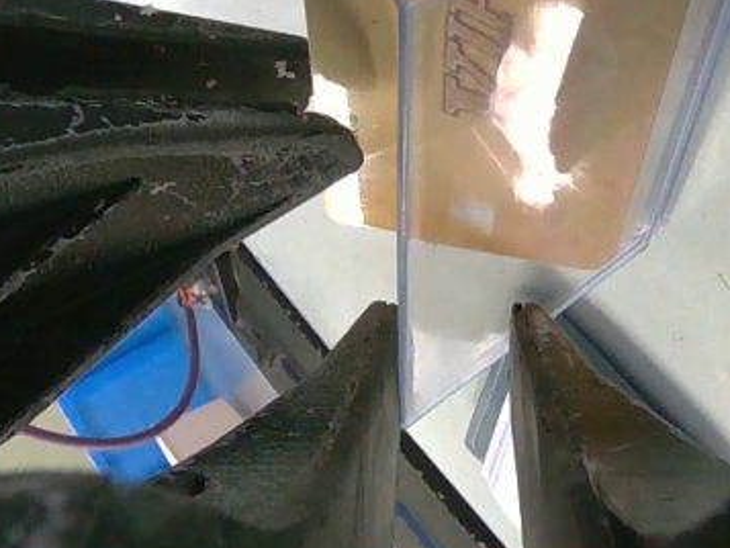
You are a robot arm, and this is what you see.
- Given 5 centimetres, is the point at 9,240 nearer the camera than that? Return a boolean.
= False
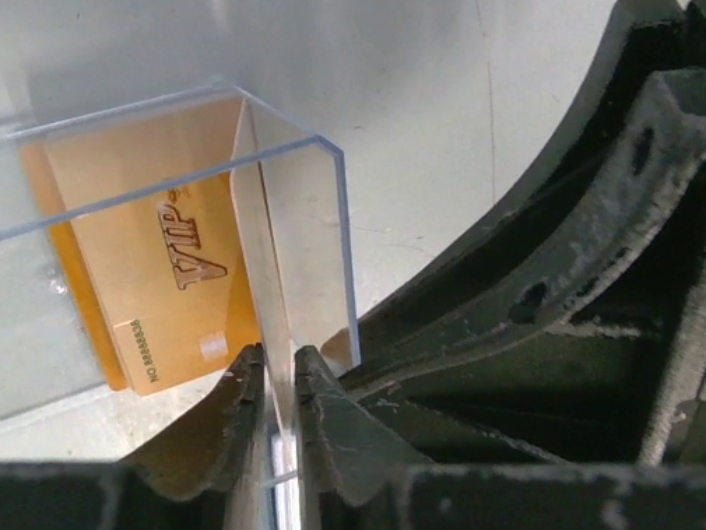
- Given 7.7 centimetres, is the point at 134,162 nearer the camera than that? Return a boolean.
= False
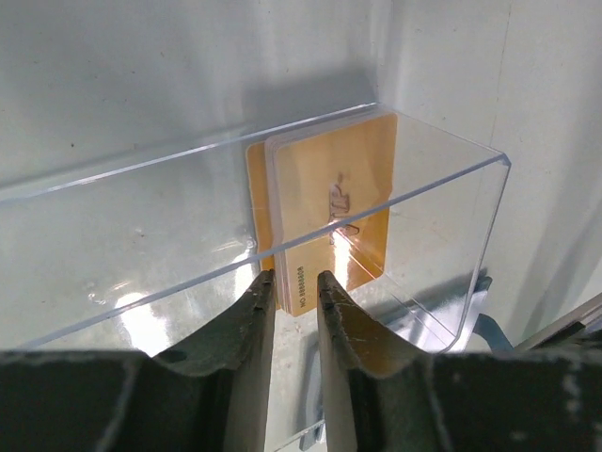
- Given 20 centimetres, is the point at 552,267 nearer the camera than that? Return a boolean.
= False
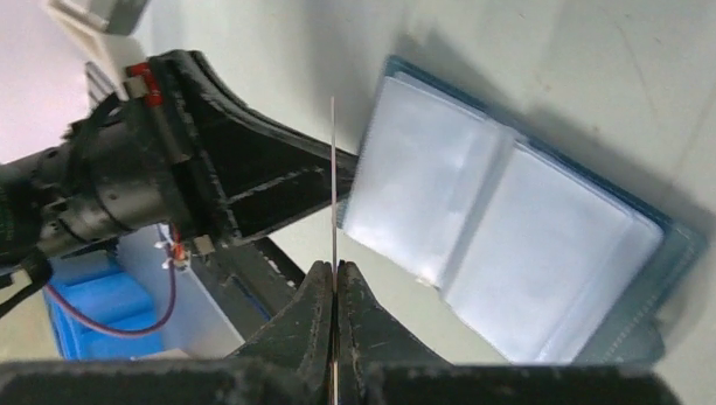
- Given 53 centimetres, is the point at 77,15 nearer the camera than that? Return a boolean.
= True
